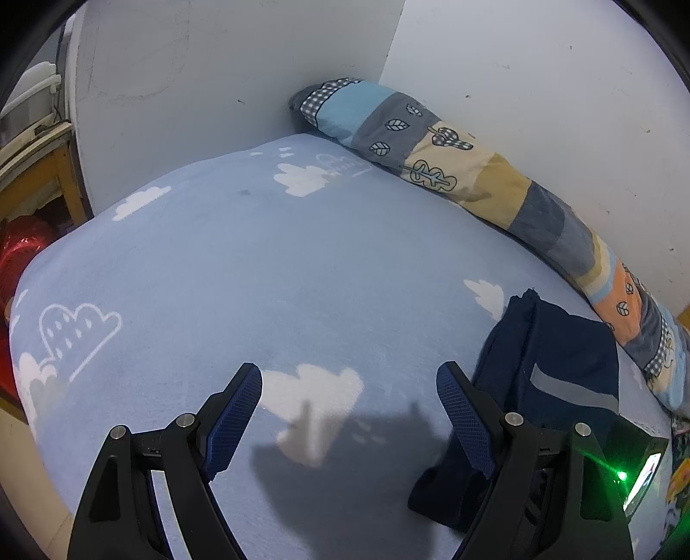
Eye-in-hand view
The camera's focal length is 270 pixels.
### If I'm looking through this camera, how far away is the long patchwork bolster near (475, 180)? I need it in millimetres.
508 millimetres.

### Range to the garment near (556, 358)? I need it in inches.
10.8 inches.

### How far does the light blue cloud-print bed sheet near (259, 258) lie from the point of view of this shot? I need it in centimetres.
30.2 centimetres.

